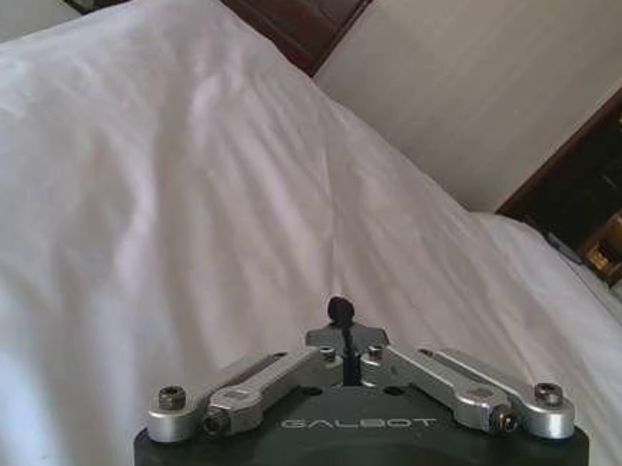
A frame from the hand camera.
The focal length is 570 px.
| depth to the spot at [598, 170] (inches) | 136.5 |
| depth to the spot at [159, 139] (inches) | 22.4 |
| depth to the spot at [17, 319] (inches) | 11.6 |
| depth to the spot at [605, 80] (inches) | 130.8 |
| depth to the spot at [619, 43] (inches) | 126.8 |
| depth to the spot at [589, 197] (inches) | 139.9 |
